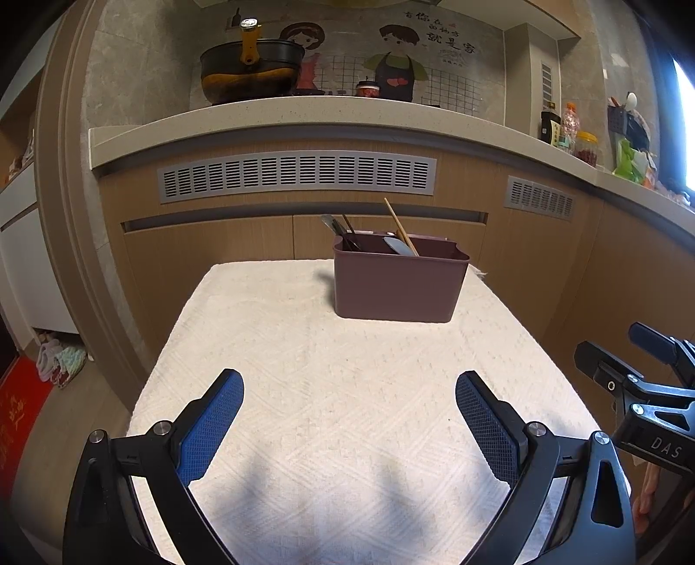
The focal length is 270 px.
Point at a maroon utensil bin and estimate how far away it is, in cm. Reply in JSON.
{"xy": [380, 283], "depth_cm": 35.2}
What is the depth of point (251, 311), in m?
0.384
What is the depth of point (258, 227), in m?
0.516
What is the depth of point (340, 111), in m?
0.393
